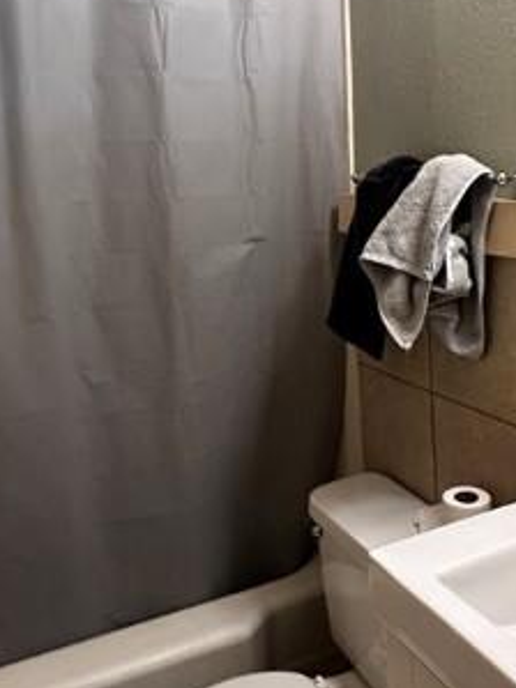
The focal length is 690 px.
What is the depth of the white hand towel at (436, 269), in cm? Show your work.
Opposite edges: (467, 154), (453, 354)
Actual size ≈ 33.5 cm
Apparent size = √((467 - 453)² + (354 - 154)²) = 200 px
Distance = focal length × actual size / apparent size = 690 × 33.5 / 200 = 115.6 cm
